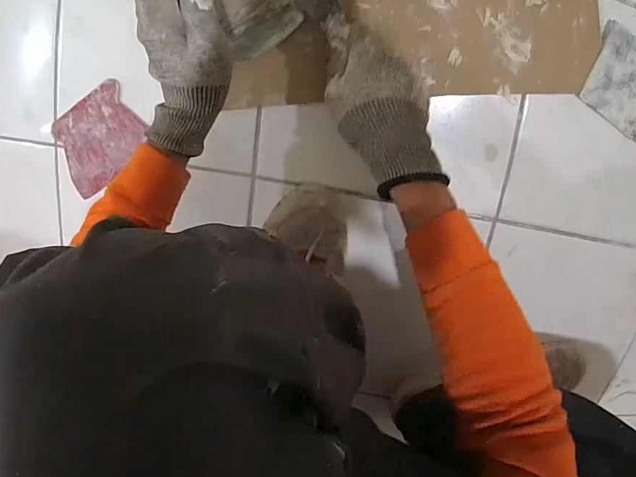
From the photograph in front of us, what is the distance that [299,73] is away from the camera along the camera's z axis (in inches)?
18.43

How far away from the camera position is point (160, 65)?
0.321 m

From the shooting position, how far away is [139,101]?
515mm

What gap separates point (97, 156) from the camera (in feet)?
1.796

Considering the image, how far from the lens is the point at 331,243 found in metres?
0.511

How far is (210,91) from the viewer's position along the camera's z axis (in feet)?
1.151

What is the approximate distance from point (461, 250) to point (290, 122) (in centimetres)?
25.5

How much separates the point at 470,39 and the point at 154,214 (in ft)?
1.217

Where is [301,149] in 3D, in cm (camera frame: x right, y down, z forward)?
(-1.8, -10.3, 51.6)

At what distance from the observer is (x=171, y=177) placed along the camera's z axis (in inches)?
14.77

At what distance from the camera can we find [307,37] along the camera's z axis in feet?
1.463

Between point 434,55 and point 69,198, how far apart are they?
1.723 ft

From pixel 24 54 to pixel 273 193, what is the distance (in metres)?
0.416

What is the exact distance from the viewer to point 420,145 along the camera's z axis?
37.8 cm

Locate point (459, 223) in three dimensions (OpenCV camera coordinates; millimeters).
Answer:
(120, -12, 367)

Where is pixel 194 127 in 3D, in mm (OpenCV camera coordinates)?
(-106, -95, 368)
